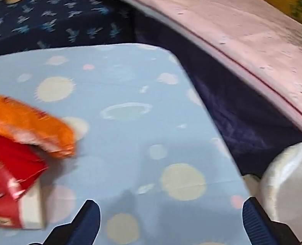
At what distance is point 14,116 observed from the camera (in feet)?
0.618

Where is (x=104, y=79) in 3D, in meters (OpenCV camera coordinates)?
(-0.078, -0.071, 0.386)

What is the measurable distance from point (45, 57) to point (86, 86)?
0.129m

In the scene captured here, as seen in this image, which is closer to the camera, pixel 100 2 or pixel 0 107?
pixel 0 107

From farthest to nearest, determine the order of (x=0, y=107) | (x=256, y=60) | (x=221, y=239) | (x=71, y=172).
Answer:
1. (x=256, y=60)
2. (x=71, y=172)
3. (x=221, y=239)
4. (x=0, y=107)

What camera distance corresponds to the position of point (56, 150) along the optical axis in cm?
22.3

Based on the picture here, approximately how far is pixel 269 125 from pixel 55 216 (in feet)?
1.941

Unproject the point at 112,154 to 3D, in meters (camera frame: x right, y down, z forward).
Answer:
(-0.047, 0.039, 0.286)

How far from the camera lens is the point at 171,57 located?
18.66 inches

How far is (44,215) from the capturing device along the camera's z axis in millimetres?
220

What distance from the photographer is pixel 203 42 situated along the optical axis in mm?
489

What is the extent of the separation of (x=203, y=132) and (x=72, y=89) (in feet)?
0.699

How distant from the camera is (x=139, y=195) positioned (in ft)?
0.832

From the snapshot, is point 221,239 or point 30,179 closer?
point 30,179

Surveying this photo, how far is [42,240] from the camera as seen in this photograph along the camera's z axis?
0.656ft

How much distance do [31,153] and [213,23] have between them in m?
0.495

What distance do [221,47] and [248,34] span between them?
154mm

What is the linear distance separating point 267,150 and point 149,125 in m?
0.474

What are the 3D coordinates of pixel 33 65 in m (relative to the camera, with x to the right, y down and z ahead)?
(-0.219, -0.107, 0.392)

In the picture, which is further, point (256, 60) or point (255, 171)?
point (255, 171)

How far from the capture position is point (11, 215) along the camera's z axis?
18.6 centimetres

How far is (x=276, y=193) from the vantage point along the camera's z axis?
25.6 centimetres

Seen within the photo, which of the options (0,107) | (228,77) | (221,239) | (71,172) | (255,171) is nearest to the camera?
(0,107)
